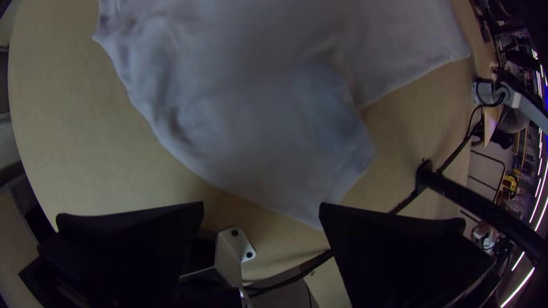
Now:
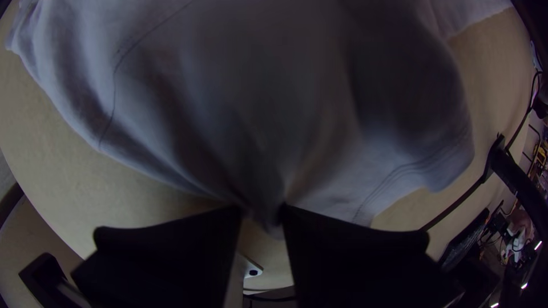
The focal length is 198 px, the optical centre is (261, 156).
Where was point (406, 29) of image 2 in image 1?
[344, 102]
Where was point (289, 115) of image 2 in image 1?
[286, 140]
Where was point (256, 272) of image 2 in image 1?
[251, 254]
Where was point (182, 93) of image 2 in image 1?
[240, 121]
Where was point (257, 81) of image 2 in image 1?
[275, 123]
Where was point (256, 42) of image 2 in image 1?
[277, 105]
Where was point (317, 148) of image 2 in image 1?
[297, 158]
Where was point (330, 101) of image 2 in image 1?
[305, 136]
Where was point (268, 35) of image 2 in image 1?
[282, 103]
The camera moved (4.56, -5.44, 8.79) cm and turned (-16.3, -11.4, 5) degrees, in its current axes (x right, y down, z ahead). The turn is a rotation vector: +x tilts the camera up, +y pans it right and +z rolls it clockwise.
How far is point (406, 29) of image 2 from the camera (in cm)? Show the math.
Same point in image 1: (344, 102)
Lens distortion: too large to triangulate
Depth ~ 6.2 cm
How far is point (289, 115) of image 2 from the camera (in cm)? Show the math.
Same point in image 1: (286, 140)
Lens distortion: small
Corrected for the turn = (286, 140) rotated by (16.3, 11.4, -5) degrees = (327, 74)
Disparity in y = 74 - 115 = -41 px
Pixels from centre = 74 - 156 = -82 px
Depth = (focal length * move down - pixels from centre * move ahead) / disparity = (198 * (-5.44) - (-82) * 8.79) / (-41) = (-1077.12 - (-720.78)) / (-41) = -356.34 / (-41) = 8.7 cm
